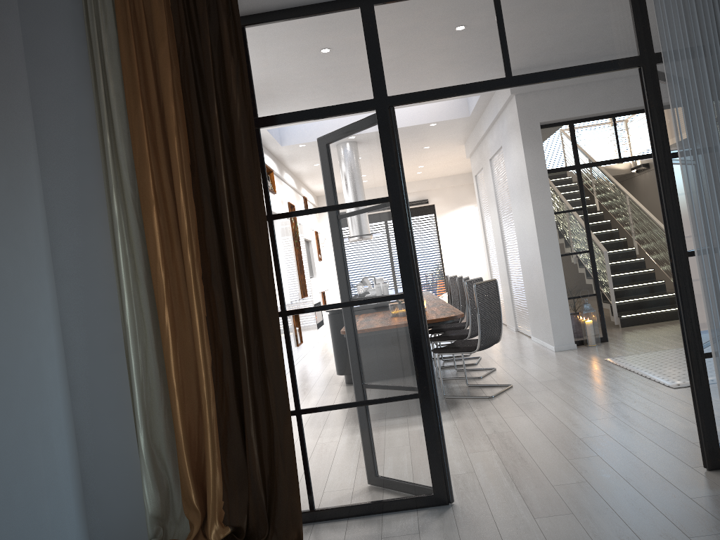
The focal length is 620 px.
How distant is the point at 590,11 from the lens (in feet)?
10.7

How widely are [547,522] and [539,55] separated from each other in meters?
2.30

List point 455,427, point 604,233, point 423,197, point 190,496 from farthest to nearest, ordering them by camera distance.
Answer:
point 423,197 → point 604,233 → point 455,427 → point 190,496

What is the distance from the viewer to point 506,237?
9412mm

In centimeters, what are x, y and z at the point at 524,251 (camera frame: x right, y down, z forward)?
(216, -3, 820)

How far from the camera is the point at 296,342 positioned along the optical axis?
3.29 meters

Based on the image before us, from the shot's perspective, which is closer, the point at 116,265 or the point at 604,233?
the point at 116,265

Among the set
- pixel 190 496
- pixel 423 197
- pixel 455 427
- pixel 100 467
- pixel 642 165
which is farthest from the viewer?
pixel 423 197

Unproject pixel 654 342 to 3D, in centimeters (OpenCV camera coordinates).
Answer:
(330, 99, 698)

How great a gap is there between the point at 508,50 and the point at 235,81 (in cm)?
142

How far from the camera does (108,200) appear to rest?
3.08 metres

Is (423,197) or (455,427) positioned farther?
(423,197)

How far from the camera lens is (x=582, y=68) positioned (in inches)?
127

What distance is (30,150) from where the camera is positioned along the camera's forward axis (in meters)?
3.10

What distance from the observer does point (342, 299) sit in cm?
328

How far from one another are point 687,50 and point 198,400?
9.41 feet

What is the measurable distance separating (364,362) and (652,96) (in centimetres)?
202

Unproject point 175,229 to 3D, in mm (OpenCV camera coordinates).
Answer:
(-894, -117, 3020)

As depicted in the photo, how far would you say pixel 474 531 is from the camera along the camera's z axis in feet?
9.41

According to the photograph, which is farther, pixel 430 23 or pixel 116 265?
pixel 430 23

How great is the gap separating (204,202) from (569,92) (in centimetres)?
569

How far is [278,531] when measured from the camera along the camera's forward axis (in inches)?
111

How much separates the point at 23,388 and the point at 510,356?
5793 mm
